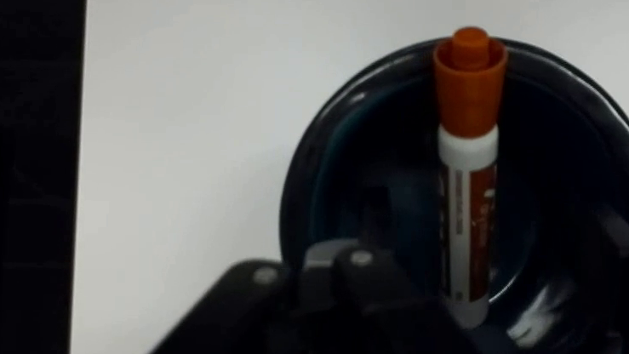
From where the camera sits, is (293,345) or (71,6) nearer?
(293,345)

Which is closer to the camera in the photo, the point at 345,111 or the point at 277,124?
the point at 345,111

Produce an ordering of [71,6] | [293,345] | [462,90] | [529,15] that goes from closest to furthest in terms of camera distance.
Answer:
[293,345] < [462,90] < [529,15] < [71,6]

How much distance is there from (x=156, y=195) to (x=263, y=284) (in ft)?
0.53

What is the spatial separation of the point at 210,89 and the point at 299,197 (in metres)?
0.11

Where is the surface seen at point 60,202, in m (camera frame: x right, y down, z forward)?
(-0.399, 0.040, 1.020)

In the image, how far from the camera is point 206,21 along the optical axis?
0.27 metres

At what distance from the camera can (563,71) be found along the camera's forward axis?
0.17 m

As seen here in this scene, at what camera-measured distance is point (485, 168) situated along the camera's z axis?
0.581 ft

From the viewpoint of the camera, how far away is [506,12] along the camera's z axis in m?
0.26

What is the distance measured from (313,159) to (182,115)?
0.360ft

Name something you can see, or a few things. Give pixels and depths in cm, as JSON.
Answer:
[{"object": "marker", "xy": [470, 187], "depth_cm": 18.2}]

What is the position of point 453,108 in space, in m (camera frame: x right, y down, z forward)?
(0.037, -0.018, 0.163)

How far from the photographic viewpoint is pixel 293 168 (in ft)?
0.58

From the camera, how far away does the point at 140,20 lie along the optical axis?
0.27 m

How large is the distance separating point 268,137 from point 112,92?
0.07 metres

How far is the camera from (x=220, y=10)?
10.60 inches

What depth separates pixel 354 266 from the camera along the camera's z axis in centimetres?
12.2
